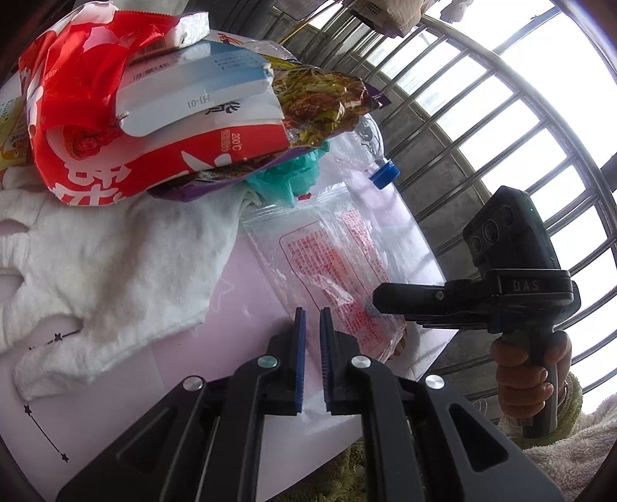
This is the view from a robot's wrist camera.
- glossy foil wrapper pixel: (316, 104)
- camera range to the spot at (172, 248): 87 millimetres.
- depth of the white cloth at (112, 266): 79 millimetres.
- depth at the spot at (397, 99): 841 millimetres.
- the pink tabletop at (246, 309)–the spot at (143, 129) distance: 94 millimetres.
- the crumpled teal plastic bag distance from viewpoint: 110 millimetres.
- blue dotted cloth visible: False.
